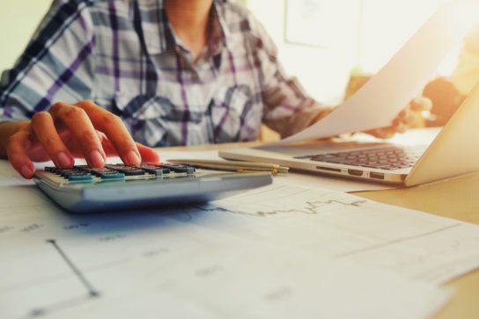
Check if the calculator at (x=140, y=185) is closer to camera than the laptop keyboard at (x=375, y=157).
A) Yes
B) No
A

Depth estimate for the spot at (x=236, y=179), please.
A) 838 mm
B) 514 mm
B

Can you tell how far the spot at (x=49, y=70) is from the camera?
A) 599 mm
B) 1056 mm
B

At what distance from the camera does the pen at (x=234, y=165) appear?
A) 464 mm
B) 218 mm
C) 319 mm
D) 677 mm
D

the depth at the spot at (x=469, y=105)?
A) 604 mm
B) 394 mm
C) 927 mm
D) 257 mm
A

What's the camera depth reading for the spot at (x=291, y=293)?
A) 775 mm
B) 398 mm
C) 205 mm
B

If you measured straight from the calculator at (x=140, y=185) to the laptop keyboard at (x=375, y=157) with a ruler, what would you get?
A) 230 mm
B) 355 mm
B

